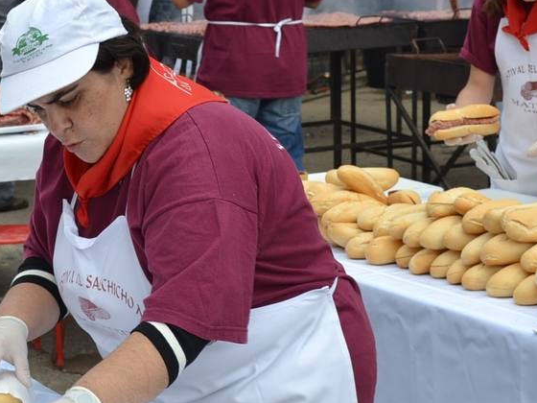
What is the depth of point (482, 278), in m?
3.119
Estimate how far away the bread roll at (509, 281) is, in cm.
303.9
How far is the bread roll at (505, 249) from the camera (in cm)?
309.8
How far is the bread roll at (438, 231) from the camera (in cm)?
327.9
